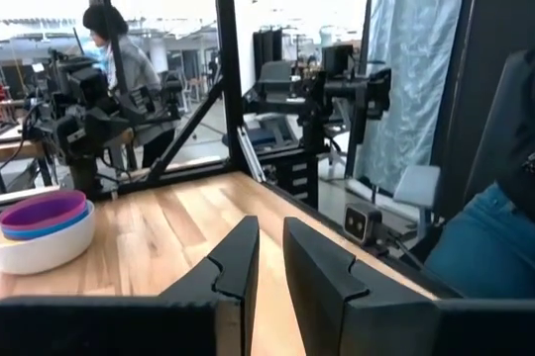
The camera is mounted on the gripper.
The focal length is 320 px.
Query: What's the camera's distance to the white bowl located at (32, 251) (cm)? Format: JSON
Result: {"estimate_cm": 42.4}
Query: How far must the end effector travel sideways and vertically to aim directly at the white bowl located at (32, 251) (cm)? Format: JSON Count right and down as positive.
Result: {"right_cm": -29.4, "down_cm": 17.8}
